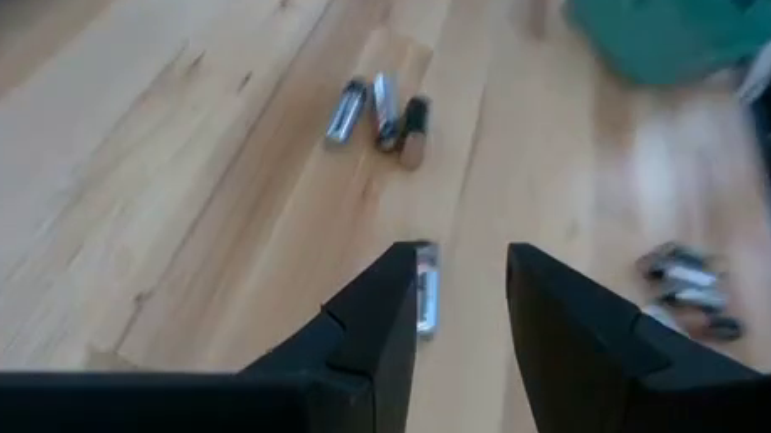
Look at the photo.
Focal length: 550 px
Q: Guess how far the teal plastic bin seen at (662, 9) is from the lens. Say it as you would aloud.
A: Forty-two centimetres
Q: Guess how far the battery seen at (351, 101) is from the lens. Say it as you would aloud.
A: Thirty-one centimetres
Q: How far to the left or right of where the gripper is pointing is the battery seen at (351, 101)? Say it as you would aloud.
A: Five centimetres to the left
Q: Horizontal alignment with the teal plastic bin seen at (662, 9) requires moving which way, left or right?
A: Right
